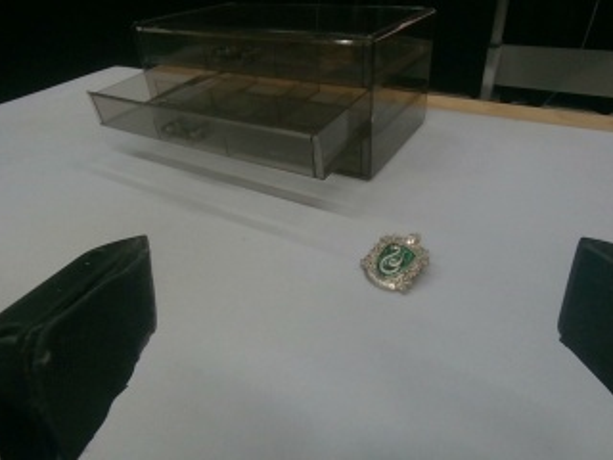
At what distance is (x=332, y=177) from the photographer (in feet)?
1.098

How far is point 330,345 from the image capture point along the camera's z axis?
202 millimetres

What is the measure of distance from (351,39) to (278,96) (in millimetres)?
78

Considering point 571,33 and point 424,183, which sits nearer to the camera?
point 424,183

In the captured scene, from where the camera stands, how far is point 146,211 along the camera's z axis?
0.312 m

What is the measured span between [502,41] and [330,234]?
1663 millimetres

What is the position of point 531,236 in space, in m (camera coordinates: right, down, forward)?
(0.142, 0.004, 0.258)

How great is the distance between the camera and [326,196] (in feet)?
1.024

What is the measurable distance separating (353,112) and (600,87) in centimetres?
168.0

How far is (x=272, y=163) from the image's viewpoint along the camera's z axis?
28.0cm

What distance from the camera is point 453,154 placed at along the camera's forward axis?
1.159 feet

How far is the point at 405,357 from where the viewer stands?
0.194m

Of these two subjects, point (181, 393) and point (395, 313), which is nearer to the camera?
point (181, 393)

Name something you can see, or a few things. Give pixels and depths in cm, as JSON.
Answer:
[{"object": "drawer box", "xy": [292, 77], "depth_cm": 31.2}, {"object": "pendant", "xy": [395, 261], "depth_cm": 23.3}]

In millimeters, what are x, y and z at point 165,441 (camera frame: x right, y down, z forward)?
(-57, 86, 169)

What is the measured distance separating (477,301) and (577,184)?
0.507 ft

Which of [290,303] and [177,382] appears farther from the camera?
[290,303]

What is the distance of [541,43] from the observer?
1526mm
